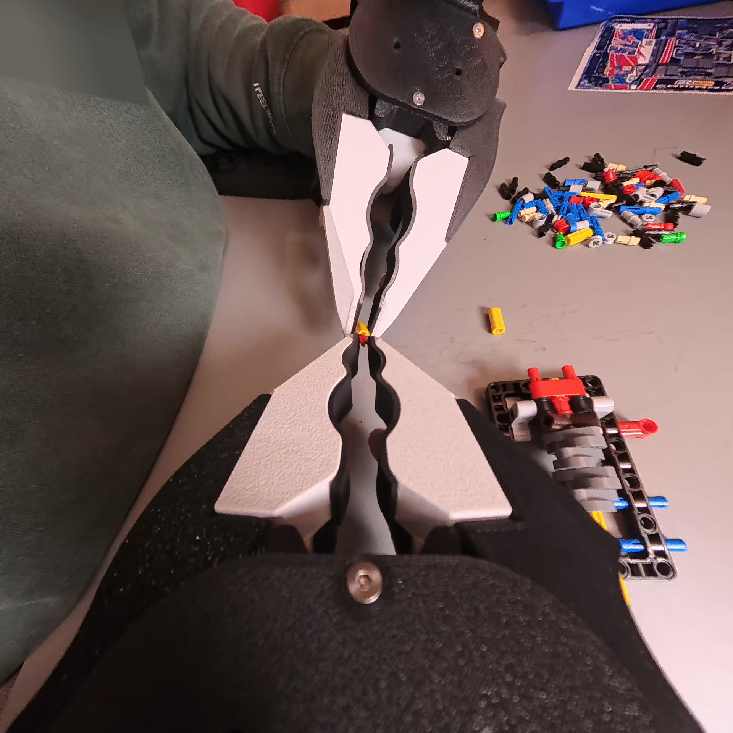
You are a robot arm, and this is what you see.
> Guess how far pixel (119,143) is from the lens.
0.195 meters from the camera.
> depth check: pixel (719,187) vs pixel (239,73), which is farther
Pixel (239,73) is further away.
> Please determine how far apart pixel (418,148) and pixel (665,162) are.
Just about 0.223 meters.
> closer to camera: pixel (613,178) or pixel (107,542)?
Pixel (107,542) is nearer the lens.
